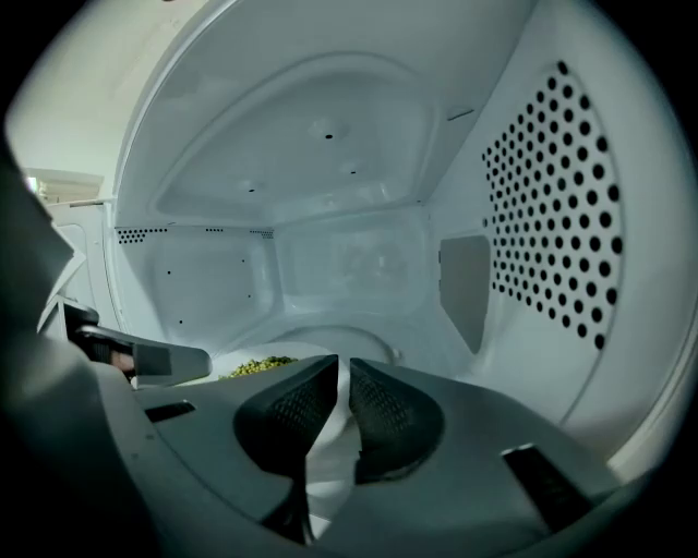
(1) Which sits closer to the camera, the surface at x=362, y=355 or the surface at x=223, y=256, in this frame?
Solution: the surface at x=362, y=355
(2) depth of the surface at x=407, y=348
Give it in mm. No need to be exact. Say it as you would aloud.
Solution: one hundred seventy-seven millimetres
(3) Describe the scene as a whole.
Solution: A wide-angle wrist camera looks into the white interior of a microwave, with a panel of dark perforations on the right wall. Dark, textured gripper fingers are in the foreground, and a white plate holding a heap of small yellow-green food sits behind them to the left.
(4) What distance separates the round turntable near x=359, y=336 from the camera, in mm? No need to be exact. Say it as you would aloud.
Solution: two hundred sixteen millimetres
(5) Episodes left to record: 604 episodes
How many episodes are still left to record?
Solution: There are 604 episodes left to record.
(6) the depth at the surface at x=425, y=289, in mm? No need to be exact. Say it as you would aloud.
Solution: two hundred thirty-six millimetres
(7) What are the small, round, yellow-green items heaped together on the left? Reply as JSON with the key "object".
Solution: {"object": "peas"}
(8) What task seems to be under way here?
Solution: Putting food in or taking it out of a microwave
